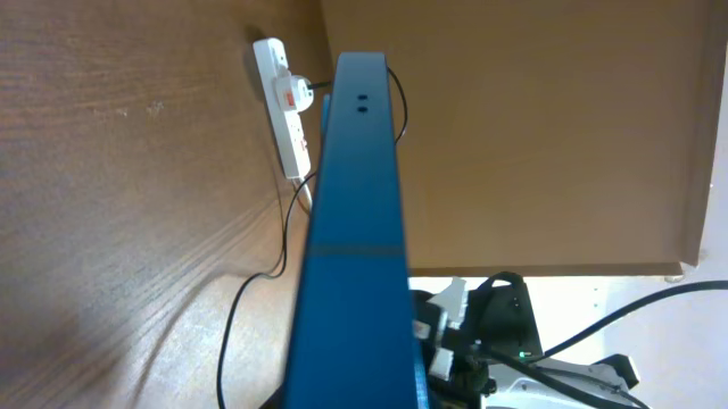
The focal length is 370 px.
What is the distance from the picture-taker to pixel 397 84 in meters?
0.860

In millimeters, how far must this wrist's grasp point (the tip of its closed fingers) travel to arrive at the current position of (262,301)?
415

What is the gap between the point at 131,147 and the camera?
0.303 meters

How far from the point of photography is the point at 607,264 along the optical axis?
35.58 inches

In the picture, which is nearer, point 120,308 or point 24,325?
point 24,325

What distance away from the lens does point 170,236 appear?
1.098 feet

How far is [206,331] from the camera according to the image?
369 mm

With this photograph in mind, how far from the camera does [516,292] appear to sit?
0.940ft

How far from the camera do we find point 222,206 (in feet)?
1.361

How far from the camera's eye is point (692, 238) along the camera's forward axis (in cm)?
84.0

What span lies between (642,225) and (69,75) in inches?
41.84

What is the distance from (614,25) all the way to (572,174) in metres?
0.317

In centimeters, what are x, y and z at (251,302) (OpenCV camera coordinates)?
(-13.9, 12.0, 45.4)

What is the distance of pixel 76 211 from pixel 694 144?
1.061 m

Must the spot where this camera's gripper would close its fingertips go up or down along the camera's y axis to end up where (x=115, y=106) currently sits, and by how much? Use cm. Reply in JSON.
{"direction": "up", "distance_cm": 11.3}

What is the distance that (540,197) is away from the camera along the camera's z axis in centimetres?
88.9

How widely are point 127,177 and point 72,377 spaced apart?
147mm

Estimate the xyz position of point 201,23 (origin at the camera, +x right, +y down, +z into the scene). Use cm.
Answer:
(-18.3, -20.6, 41.3)

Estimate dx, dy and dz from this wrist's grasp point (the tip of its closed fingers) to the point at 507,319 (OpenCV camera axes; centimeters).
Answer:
(10.9, 5.3, 18.4)

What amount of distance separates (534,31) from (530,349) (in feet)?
2.421

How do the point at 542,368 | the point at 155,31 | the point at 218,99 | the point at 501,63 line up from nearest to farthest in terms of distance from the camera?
the point at 155,31 → the point at 542,368 → the point at 218,99 → the point at 501,63

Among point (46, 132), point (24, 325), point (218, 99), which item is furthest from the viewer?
point (218, 99)

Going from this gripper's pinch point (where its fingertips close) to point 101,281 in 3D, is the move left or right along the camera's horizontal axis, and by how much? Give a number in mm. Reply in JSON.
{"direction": "left", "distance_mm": 190}

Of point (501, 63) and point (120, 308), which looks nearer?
point (120, 308)

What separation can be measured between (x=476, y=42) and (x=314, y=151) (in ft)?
1.439

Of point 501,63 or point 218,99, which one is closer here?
point 218,99

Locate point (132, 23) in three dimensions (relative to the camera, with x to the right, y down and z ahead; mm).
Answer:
(-201, -158, 317)
